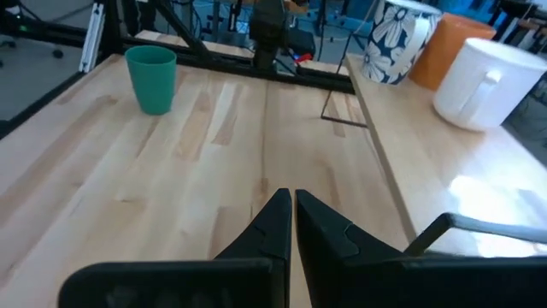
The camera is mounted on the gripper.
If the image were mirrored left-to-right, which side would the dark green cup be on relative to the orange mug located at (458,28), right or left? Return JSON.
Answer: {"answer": "right"}
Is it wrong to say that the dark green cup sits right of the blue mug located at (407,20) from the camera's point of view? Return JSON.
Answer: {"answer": "yes"}
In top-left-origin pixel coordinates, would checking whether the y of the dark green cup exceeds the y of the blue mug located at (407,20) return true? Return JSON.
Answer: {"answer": "yes"}
